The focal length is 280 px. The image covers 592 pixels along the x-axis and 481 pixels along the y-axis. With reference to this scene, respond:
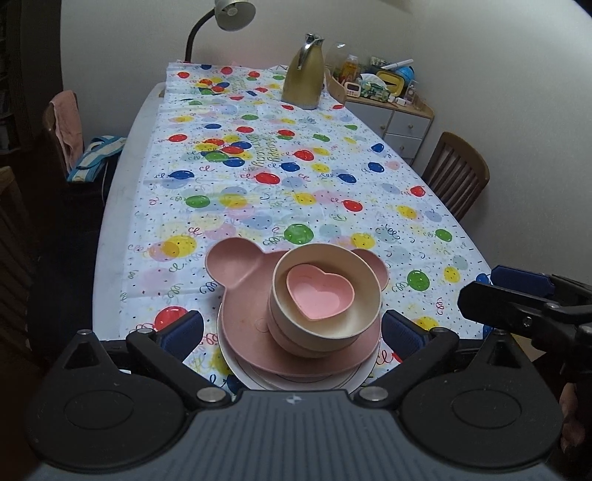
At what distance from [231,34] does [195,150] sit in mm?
787

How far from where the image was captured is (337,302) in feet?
0.982

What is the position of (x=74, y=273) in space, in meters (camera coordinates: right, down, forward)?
(-0.684, 0.085, 0.664)

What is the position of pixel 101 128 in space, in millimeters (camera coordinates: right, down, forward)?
(-915, -561, 1001)

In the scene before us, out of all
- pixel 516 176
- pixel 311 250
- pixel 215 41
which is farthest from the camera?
pixel 215 41

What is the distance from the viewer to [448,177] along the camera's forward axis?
121.8 centimetres

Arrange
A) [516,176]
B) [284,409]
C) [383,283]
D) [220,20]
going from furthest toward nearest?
[516,176]
[220,20]
[383,283]
[284,409]

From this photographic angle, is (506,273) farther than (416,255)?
No

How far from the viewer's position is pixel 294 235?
1.511ft

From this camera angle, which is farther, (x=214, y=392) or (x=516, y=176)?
(x=516, y=176)

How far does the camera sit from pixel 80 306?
603 millimetres

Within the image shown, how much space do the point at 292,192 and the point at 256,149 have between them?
0.589 feet

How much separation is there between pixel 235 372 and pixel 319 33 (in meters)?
1.400

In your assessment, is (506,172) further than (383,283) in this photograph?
Yes

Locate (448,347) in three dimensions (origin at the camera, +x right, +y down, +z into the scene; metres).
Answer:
(0.053, 0.034, 0.079)

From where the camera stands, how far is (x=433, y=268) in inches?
18.83

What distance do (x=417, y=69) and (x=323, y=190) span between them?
1311 mm

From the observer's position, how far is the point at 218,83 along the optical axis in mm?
902

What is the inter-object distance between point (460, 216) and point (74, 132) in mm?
1738

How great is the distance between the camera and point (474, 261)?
1.709 feet

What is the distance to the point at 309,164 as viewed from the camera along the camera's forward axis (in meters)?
0.627

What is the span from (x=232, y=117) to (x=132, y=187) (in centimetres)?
40.1

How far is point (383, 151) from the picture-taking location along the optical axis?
76.3cm
